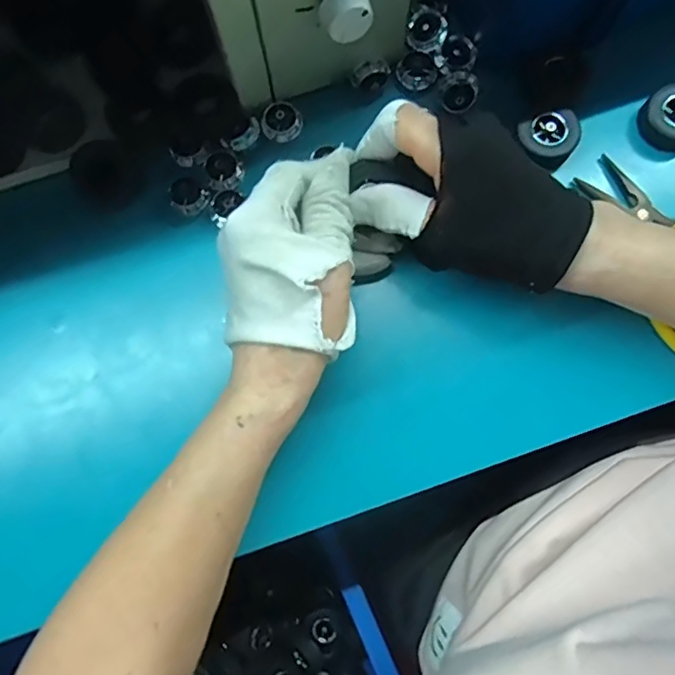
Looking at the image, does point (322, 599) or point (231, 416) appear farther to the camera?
point (322, 599)

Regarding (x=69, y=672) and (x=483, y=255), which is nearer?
(x=69, y=672)

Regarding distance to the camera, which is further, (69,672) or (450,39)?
(450,39)

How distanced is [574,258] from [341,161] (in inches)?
5.00

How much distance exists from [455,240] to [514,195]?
1.47 inches

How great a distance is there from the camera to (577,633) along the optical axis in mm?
255

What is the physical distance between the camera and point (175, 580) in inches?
9.96

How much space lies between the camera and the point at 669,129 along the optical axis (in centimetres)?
34.0

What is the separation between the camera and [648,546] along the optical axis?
0.310 m

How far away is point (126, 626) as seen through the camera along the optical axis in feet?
0.799

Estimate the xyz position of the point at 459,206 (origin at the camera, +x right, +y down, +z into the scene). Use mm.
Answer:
(61, -65, 282)

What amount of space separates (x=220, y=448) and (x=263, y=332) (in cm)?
5.6

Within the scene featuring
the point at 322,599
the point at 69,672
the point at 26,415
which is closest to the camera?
the point at 69,672

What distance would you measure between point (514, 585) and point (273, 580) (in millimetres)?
237

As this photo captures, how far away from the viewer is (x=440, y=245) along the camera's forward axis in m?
0.291

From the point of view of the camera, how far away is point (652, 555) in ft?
1.000

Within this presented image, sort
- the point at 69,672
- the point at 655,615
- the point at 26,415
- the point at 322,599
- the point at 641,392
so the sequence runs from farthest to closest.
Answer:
the point at 322,599 > the point at 26,415 > the point at 641,392 > the point at 655,615 > the point at 69,672

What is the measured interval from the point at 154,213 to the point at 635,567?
341 mm

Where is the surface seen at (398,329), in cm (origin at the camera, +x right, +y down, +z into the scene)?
(3.7, -0.5, 34.6)

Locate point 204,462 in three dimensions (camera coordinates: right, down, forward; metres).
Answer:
(-0.060, 0.057, 0.258)

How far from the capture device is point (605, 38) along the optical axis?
341 millimetres

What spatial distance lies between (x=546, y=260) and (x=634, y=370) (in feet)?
0.317

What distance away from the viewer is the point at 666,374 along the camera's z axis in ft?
1.061
